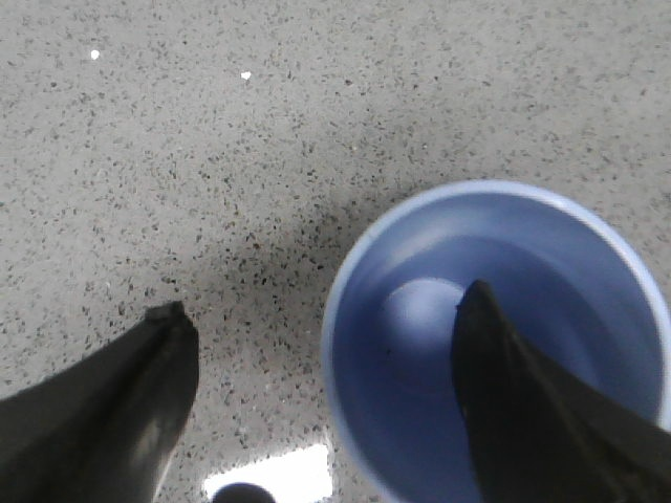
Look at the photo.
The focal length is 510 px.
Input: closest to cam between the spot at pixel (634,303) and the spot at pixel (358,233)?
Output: the spot at pixel (634,303)
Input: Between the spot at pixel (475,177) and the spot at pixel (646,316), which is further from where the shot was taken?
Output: the spot at pixel (475,177)
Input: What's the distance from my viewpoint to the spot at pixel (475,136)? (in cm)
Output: 23.4 centimeters
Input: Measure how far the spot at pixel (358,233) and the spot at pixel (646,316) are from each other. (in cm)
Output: 12.9 centimeters
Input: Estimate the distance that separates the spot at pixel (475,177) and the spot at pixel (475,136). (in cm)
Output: 1.9 centimeters
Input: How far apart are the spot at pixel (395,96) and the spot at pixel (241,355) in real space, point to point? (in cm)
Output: 13.6 centimeters
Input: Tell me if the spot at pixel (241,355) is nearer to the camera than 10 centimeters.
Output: no
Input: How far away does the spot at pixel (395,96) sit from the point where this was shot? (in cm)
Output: 24.0 centimeters
